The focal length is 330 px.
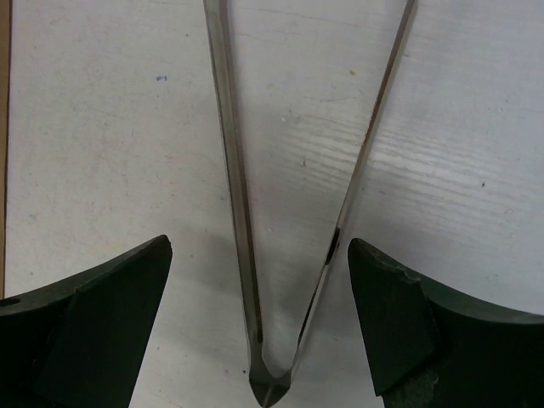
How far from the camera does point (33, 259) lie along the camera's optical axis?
0.737 ft

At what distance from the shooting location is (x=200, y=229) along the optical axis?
0.188 meters

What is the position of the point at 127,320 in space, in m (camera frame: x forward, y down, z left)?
(0.110, 0.037, 0.048)

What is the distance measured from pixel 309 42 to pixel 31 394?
17.0 cm

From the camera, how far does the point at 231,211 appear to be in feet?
0.598

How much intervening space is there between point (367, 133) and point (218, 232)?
94 mm

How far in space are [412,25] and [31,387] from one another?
7.36 inches

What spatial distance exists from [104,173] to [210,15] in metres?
0.111

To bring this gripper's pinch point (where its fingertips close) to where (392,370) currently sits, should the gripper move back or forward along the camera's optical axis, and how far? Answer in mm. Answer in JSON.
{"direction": "back", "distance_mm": 51}

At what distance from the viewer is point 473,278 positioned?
0.151m

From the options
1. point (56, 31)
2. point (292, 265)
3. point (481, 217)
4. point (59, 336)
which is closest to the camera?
point (59, 336)

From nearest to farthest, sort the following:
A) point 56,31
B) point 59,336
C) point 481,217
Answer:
1. point 59,336
2. point 481,217
3. point 56,31

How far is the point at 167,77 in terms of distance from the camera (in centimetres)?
18.8

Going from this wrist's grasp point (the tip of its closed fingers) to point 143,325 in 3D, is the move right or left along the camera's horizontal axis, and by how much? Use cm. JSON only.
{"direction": "left", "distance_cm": 4.1}

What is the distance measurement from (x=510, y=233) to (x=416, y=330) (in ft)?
0.317

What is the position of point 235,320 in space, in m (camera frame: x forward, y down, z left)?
(0.186, 0.062, 0.020)

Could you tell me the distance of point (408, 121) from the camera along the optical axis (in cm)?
15.5

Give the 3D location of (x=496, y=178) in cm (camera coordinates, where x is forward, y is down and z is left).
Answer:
(14.6, -1.4, -10.0)

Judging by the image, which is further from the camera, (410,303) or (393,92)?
(393,92)

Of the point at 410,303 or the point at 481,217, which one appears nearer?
the point at 410,303

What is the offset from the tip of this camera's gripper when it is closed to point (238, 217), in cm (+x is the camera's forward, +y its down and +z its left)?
(3.2, -1.2, 1.2)

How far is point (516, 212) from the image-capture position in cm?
14.5

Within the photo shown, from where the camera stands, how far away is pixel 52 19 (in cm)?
20.8

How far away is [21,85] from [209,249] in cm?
17.0

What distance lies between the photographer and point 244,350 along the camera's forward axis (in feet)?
0.607

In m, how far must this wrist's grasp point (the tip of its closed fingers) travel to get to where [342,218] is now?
0.046

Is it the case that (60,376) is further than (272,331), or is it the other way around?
(272,331)
